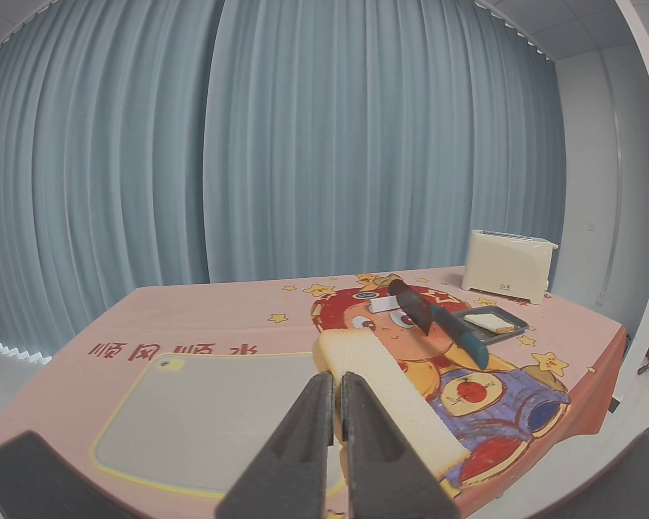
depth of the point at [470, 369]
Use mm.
The camera is 260 mm from the point at [470, 369].
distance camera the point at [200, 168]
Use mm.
Around 942 mm.
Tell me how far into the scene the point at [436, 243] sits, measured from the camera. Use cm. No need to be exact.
Its depth is about 134 cm.
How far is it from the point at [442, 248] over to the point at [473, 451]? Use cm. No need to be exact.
About 139 cm.
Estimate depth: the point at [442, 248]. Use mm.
Its depth is about 1362 mm.
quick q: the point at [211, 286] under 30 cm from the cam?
No.
